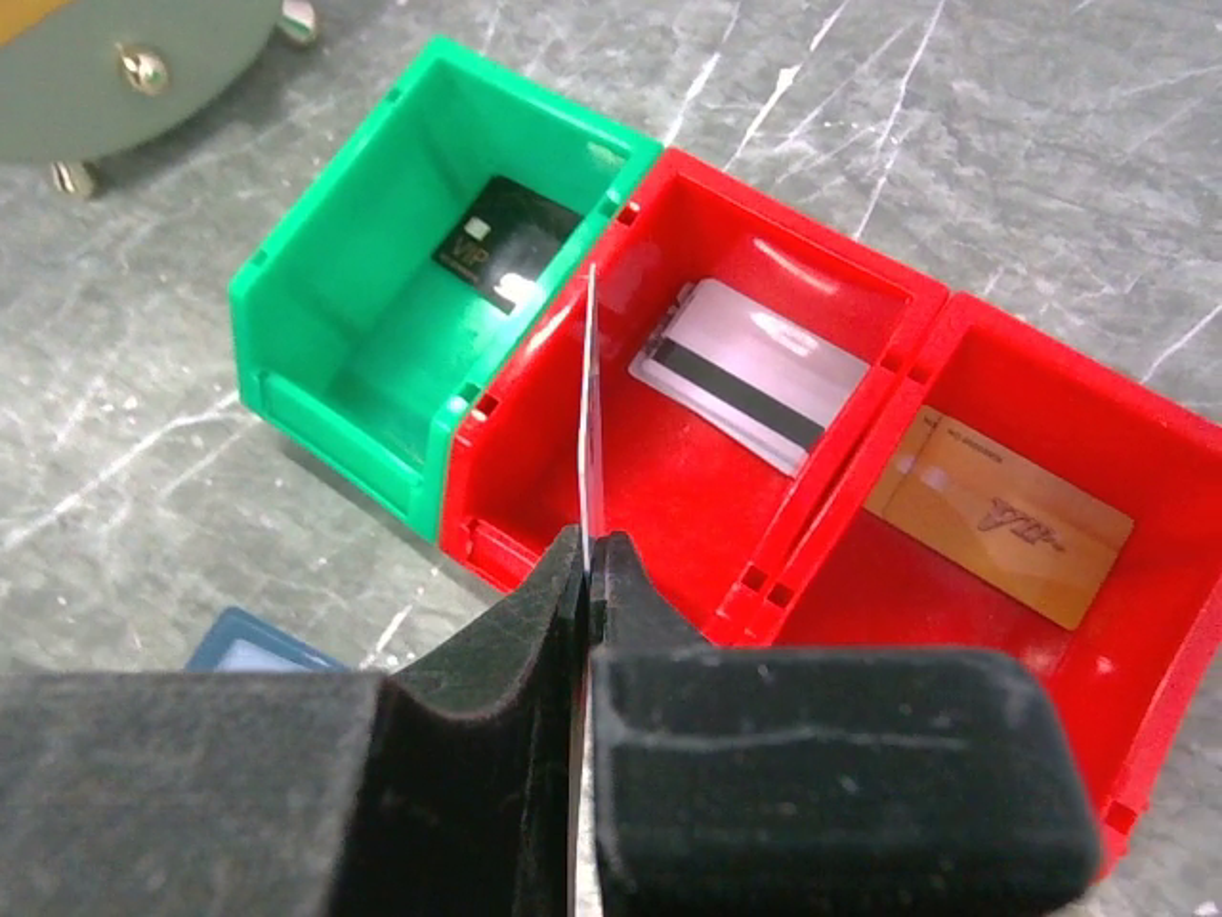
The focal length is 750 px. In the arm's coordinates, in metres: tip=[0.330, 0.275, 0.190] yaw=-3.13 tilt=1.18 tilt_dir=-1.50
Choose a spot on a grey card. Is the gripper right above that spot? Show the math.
Grey card: at (757, 373)
Spot straight below the gripper: (682, 612)
Error right in the image ≈ 0.036 m
Error up in the image ≈ 0.104 m
Image right, in the arm's axes = (cos(yaw), sin(yaw)) = (cos(-3.13), sin(-3.13)) = (-1.000, -0.012)
Image up, in the arm's axes = (-sin(yaw), cos(yaw)) = (0.012, -1.000)
Move = error right · image right + error up · image up = 0.036 · (-1.000, -0.012) + 0.104 · (0.012, -1.000) = (-0.035, -0.104) m
New position = tip + move = (0.330, 0.275) + (-0.035, -0.104) = (0.295, 0.171) m
Length of the move = √((-0.035)² + (-0.104)²) = 0.110 m
Lined up (within 0.02 m)? 0.110 ≥ 0.02, so no
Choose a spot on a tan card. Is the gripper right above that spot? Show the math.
Tan card: at (993, 511)
Spot straight below the gripper: (682, 612)
Error right in the image ≈ 0.130 m
Error up in the image ≈ 0.039 m
Image right, in the arm's axes = (cos(yaw), sin(yaw)) = (cos(-3.13), sin(-3.13)) = (-1.000, -0.012)
Image up, in the arm's axes = (-sin(yaw), cos(yaw)) = (0.012, -1.000)
Move = error right · image right + error up · image up = 0.130 · (-1.000, -0.012) + 0.039 · (0.012, -1.000) = (-0.130, -0.041) m
New position = tip + move = (0.330, 0.275) + (-0.130, -0.041) = (0.200, 0.234) m
Length of the move = √((-0.130)² + (-0.041)²) = 0.136 m
Lined up (within 0.02 m)? 0.136 ≥ 0.02, so no
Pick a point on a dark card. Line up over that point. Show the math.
Dark card: at (489, 249)
Spot straight below the gripper: (682, 612)
Error right in the image ≈ -0.092 m
Error up in the image ≈ 0.179 m
Image right, in the arm's axes = (cos(yaw), sin(yaw)) = (cos(-3.13), sin(-3.13)) = (-1.000, -0.012)
Image up, in the arm's axes = (-sin(yaw), cos(yaw)) = (0.012, -1.000)
Move = error right · image right + error up · image up = -0.092 · (-1.000, -0.012) + 0.179 · (0.012, -1.000) = (0.094, -0.178) m
New position = tip + move = (0.330, 0.275) + (0.094, -0.178) = (0.424, 0.097) m
Length of the move = √(0.094² + (-0.178)²) = 0.201 m
Already lined up (within 0.02 m)? 0.201 ≥ 0.02, so no
